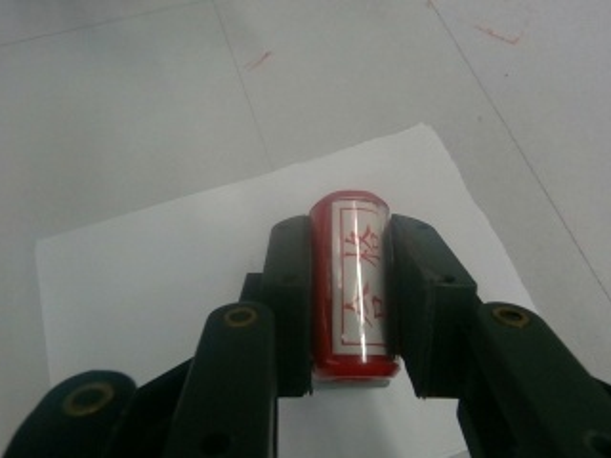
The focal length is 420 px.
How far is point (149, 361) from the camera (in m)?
0.124
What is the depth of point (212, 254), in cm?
13.7
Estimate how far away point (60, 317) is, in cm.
12.8
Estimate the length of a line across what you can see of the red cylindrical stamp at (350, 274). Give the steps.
Physical span ~ 4.2 cm
Endpoints: (345, 191), (357, 379)
Span in the image = sqrt((357 - 345)**2 + (379 - 191)**2) = 188 px
